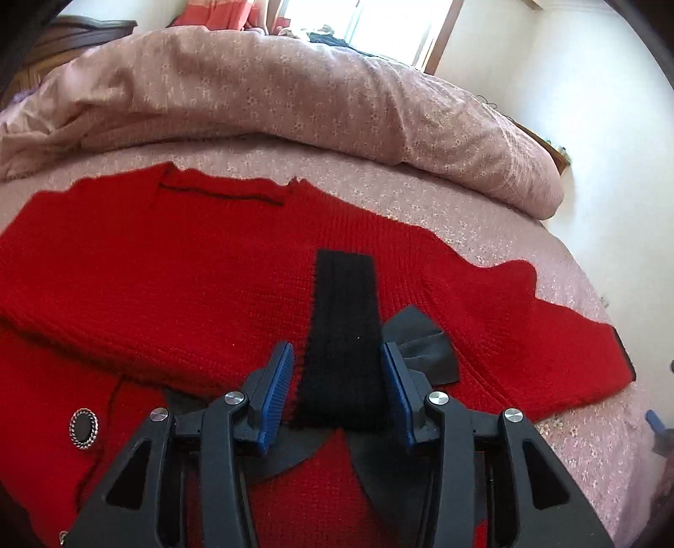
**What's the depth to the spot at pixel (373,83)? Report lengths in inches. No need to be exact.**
11 in

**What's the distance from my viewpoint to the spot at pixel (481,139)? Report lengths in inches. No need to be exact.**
14 in

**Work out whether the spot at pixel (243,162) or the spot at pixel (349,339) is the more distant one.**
the spot at pixel (243,162)

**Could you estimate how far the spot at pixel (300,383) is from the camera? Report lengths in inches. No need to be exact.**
4 in

